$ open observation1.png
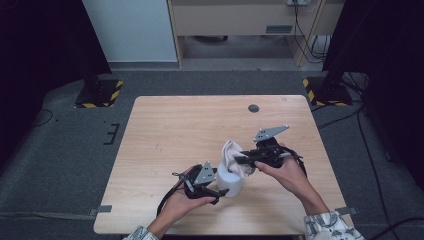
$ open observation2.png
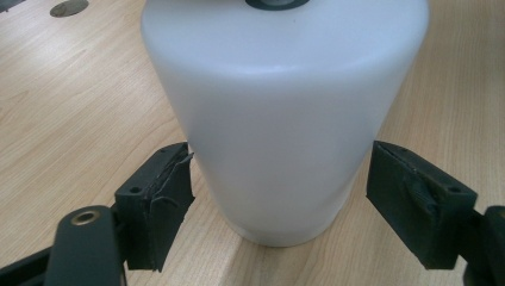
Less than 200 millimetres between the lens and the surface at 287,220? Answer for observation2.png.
yes
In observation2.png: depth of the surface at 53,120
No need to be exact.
approx. 222 millimetres
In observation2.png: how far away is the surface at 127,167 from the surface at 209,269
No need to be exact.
approx. 96 millimetres
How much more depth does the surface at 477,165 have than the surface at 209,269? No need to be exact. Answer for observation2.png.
approx. 27 millimetres
